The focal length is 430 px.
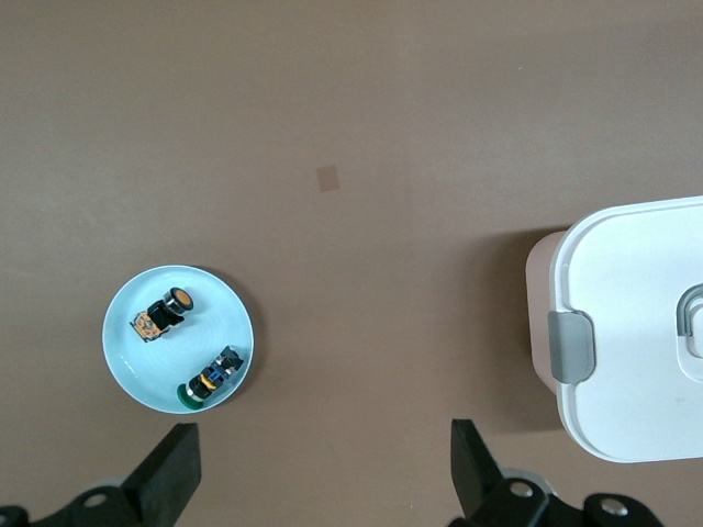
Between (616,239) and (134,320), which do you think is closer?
(616,239)

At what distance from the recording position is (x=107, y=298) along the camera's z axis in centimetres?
53.3

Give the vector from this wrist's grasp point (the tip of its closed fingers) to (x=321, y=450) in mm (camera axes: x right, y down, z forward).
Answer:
(-33, 172, 380)

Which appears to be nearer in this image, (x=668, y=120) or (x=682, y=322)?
(x=682, y=322)

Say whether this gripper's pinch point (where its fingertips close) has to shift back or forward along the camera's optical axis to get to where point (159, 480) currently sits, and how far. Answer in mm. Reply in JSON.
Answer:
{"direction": "back", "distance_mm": 45}

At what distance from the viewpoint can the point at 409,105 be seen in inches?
20.02

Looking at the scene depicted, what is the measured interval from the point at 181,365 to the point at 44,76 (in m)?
0.39

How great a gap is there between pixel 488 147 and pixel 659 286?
239 millimetres

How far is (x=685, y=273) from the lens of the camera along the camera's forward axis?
36.9cm

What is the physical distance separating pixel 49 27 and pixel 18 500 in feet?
1.96

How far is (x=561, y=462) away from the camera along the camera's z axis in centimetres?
54.1

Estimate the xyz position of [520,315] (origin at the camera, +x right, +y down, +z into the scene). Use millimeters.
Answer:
(205, 59, 527)

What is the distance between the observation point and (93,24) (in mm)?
506

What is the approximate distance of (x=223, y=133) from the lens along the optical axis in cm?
51.4

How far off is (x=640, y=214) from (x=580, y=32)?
0.27 metres

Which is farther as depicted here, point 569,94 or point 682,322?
point 569,94

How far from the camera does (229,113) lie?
0.51 meters

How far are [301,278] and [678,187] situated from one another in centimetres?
47.2

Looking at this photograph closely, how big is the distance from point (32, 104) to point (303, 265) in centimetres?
38.3

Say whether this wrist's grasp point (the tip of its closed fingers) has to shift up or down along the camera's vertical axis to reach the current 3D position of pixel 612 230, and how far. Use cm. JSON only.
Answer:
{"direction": "up", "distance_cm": 9.5}

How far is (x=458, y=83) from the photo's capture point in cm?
50.6

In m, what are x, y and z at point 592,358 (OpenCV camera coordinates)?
(0.209, 0.080, 0.372)

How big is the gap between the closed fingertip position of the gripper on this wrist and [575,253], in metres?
0.29

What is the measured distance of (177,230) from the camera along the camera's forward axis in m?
0.52

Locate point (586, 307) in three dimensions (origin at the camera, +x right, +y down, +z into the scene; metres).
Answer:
(0.202, 0.035, 0.370)
